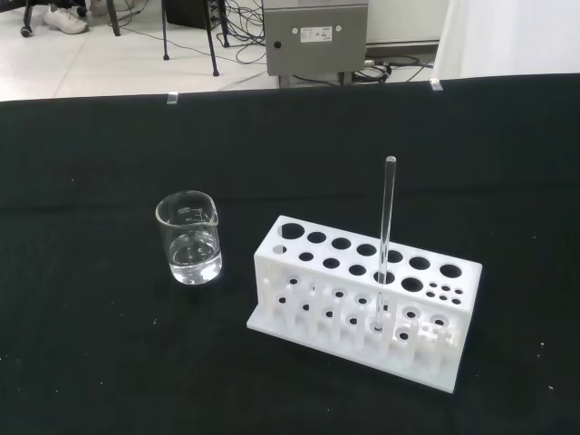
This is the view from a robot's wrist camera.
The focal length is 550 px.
* **the white test tube rack @ <362, 298> depth from viewpoint (inches):** 22
* **the spot at <271, 96> z-depth (inches):** 41
* **the spot at <196, 294> camera range (inches):** 26
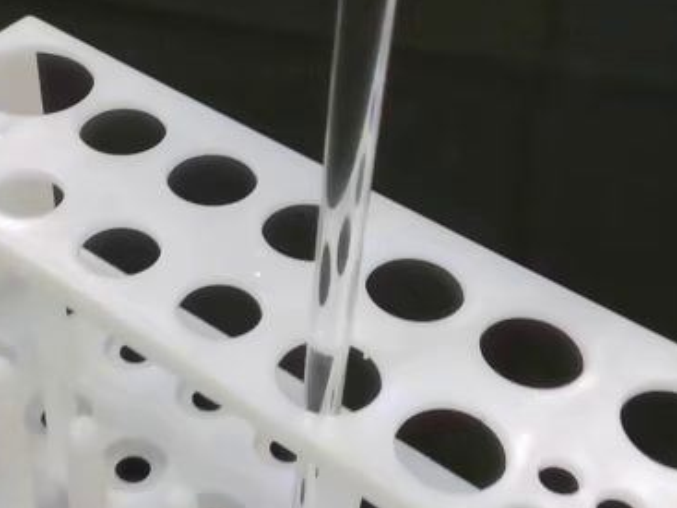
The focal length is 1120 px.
* **the white test tube rack @ <264, 409> depth from viewpoint (inches):** 9
* **the spot at <546, 396> z-depth (inches):** 9
* **the spot at <102, 30> camera range (inches):** 18
